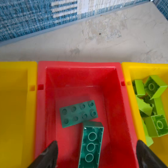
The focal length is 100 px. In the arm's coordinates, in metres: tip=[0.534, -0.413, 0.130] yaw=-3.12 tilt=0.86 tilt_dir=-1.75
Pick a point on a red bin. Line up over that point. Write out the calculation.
Red bin: pixel (80, 64)
Going straight down, the gripper lands at: (85, 139)
Offset right in the image ≈ -0.018 m
Offset up in the image ≈ 0.094 m
Image right, in the arm's axes = (cos(yaw), sin(yaw)) = (cos(-3.12), sin(-3.12)) = (-1.000, -0.022)
Image up, in the arm's axes = (-sin(yaw), cos(yaw)) = (0.022, -1.000)
Move = offset right · image right + offset up · image up = -0.018 · (-1.000, -0.022) + 0.094 · (0.022, -1.000) = (0.020, -0.094) m
Target = tip + move = (0.534, -0.413) + (0.020, -0.094) = (0.554, -0.507) m
Distance to move = √(0.020² + (-0.094)²) = 0.096 m
Lined up before moving (within 0.02 m)? 0.096 ≥ 0.02, so no
